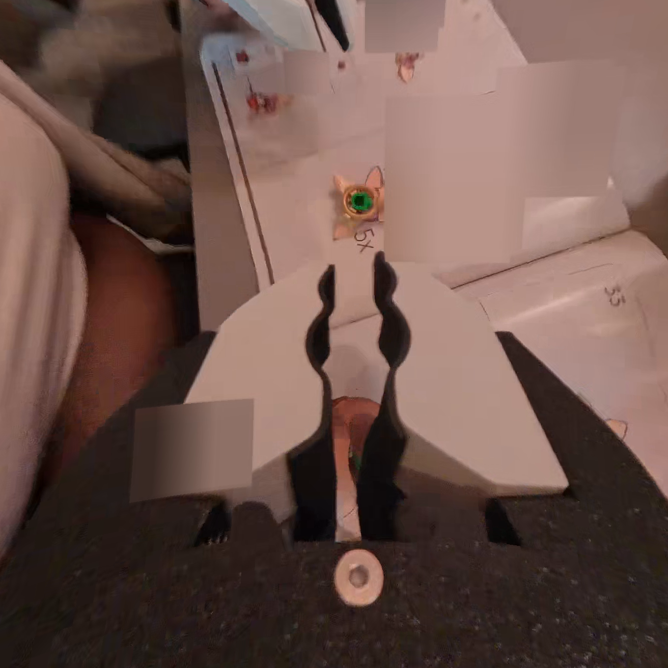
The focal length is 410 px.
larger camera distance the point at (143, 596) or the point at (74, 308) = The point at (74, 308).
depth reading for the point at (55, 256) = 20 cm.
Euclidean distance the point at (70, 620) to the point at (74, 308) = 19 cm.
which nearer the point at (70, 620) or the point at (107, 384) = The point at (70, 620).
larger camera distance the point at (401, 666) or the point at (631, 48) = The point at (631, 48).
